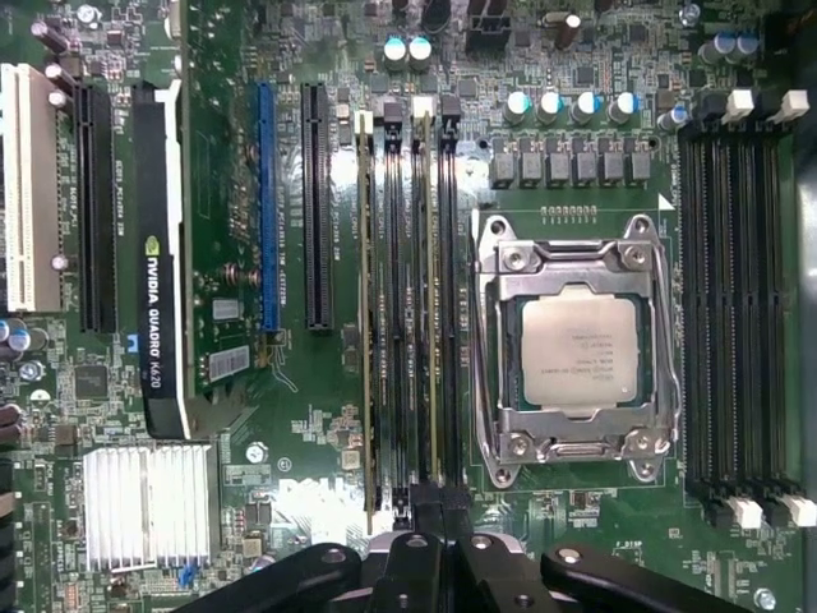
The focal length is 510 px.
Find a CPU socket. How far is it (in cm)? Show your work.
Position in the image: (577, 379)
Edges: (571, 241), (579, 460)
Size in the image = √((579 − 571)² + (460 − 241)²) = 219 px
True size ≈ 8.3 cm
Distance = focal length × true size ÷ size in the image = 510 × 8.3 ÷ 219 = 19.3 cm
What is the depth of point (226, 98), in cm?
14.5
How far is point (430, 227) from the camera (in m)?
0.191
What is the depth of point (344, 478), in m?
0.192
